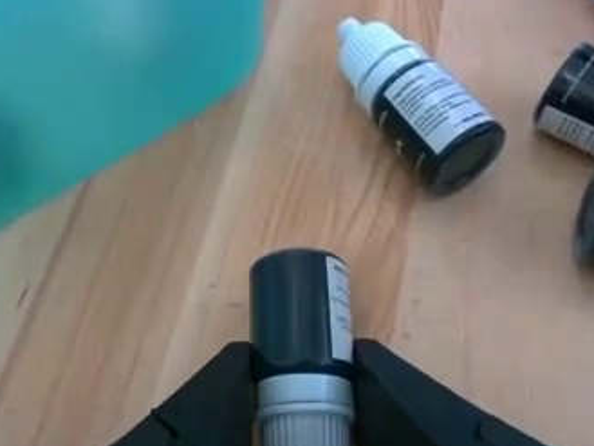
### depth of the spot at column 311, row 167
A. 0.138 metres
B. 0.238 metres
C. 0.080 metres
A.

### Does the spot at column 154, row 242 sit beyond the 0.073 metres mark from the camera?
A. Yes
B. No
A.

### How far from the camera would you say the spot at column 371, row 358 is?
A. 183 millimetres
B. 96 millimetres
B.

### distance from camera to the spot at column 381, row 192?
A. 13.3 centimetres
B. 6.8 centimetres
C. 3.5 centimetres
A.

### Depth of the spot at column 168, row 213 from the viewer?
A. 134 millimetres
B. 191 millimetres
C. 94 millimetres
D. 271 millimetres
A.

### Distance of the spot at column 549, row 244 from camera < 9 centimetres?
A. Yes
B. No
B.

